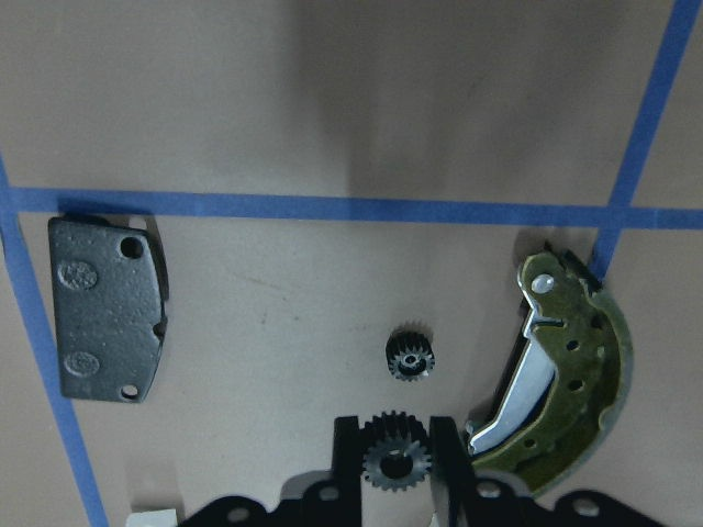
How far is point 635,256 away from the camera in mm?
227

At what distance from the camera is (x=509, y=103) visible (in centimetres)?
18.6

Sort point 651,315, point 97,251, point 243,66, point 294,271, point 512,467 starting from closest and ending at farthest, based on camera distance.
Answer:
point 243,66
point 97,251
point 294,271
point 651,315
point 512,467

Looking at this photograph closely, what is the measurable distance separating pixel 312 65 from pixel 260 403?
161 mm

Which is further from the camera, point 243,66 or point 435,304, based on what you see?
point 435,304

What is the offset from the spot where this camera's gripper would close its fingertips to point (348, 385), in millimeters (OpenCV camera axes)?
(-15, 2, 91)

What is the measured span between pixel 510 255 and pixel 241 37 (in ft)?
0.448

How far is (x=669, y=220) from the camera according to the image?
21.9 cm

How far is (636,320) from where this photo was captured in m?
0.247

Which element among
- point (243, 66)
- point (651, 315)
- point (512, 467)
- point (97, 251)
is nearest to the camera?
point (243, 66)

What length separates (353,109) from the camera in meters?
0.182

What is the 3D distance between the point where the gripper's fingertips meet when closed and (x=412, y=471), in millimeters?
10

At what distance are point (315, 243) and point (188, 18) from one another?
0.301ft

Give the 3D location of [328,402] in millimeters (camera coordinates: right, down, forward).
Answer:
(-13, 69, 256)

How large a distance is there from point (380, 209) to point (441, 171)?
0.028m

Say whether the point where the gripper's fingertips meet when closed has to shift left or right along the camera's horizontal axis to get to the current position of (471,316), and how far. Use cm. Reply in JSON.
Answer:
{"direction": "right", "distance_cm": 4.2}

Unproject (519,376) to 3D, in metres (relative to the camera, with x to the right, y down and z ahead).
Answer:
(0.078, 0.052, 0.240)

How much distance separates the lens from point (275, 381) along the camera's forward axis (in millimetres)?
246

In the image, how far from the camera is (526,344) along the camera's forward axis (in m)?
0.233

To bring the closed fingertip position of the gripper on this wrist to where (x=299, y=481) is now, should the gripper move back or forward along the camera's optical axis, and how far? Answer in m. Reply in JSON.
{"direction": "back", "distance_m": 0.035}

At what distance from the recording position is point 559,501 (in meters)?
0.107

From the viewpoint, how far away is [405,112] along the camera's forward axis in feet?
0.606

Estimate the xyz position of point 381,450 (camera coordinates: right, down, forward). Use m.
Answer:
(0.008, 0.055, 0.152)

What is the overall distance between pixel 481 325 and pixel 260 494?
16.0 cm

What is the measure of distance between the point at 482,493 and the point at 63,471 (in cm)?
24.4

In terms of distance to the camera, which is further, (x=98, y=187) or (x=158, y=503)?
(x=158, y=503)
